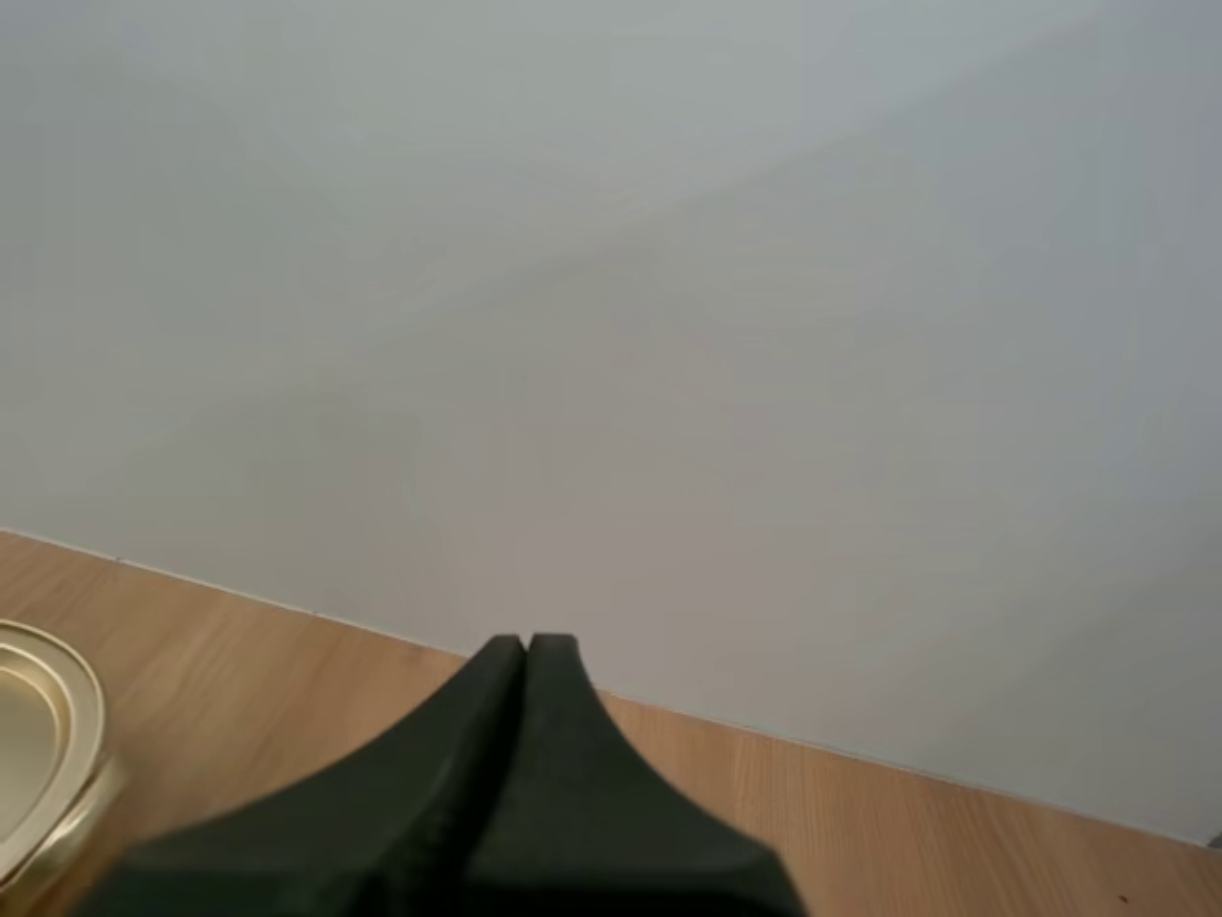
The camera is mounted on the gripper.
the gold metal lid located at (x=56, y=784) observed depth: 284mm
